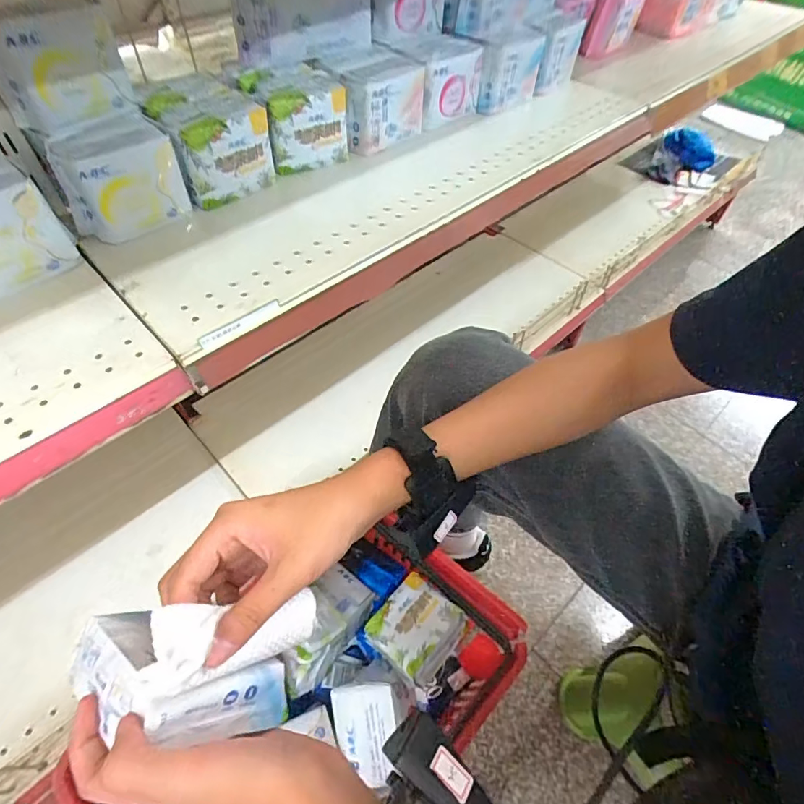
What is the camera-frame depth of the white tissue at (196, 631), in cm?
26.1
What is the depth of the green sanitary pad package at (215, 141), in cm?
51.8
